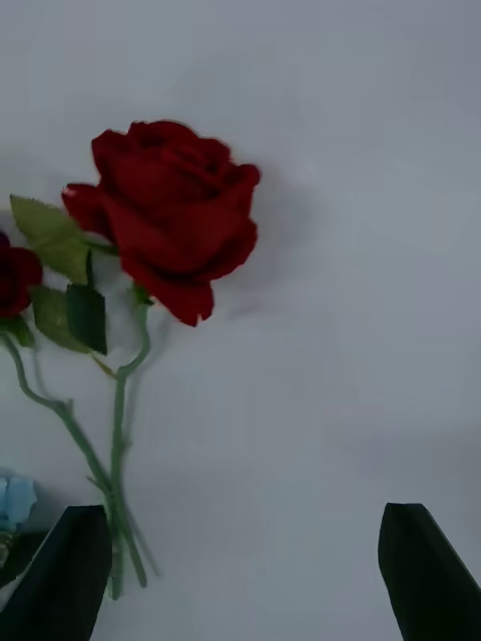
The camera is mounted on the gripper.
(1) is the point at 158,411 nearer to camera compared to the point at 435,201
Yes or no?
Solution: no
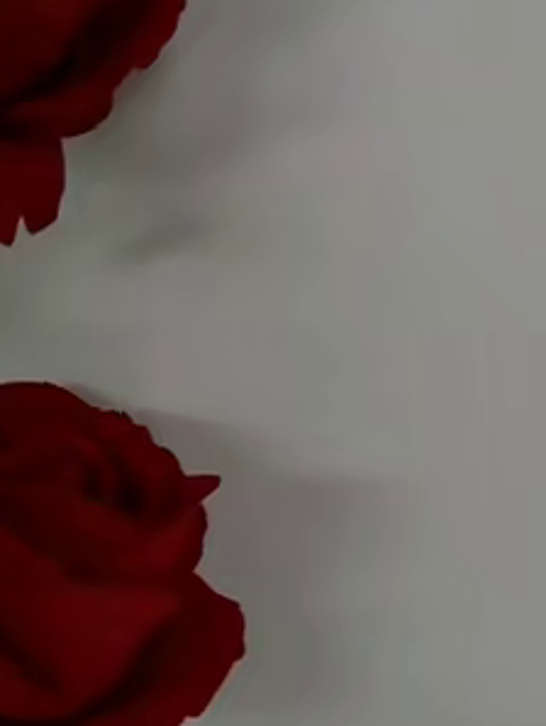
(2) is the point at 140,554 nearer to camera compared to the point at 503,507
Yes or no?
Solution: yes
